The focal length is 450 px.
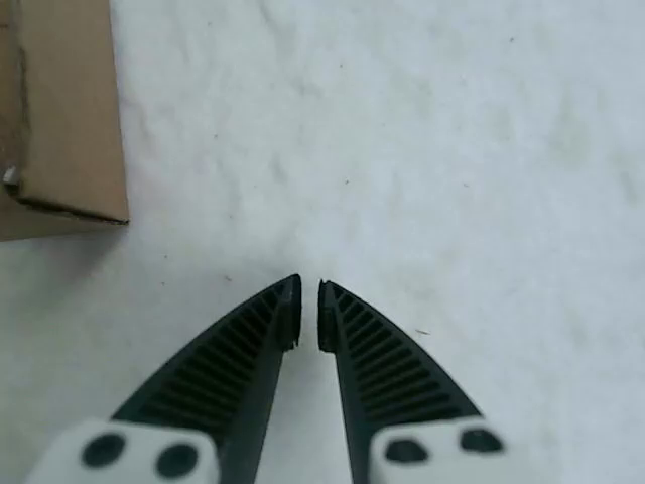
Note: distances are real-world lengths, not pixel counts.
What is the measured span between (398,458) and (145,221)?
14.0cm

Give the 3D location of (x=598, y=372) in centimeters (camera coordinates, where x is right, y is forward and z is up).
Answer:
(10.2, 17.4, -5.0)

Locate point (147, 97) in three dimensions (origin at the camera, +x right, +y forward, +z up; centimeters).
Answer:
(-7.4, 18.4, 5.9)

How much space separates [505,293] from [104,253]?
6.16 inches

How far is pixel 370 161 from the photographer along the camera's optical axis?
18.1 cm

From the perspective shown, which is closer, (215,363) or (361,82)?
(215,363)

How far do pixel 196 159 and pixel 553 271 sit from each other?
0.485 ft

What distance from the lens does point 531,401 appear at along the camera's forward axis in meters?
0.17

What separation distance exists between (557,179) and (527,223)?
2.1 cm

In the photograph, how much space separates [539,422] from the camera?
172 millimetres

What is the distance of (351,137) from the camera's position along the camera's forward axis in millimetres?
181

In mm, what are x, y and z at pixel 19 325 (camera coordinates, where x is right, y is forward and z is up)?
(-119, 173, -31)

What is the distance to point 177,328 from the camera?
0.17 meters

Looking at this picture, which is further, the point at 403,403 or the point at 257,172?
the point at 257,172

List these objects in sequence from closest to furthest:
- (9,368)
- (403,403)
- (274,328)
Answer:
(403,403) < (274,328) < (9,368)

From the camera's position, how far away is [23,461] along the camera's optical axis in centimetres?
16.6

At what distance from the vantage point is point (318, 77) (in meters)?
0.18

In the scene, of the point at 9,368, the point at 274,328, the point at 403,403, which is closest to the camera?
the point at 403,403

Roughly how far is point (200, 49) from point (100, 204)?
77 mm

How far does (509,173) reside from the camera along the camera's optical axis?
7.14 inches

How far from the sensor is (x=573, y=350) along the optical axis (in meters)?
0.17

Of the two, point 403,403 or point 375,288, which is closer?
point 403,403

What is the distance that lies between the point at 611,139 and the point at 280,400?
166mm
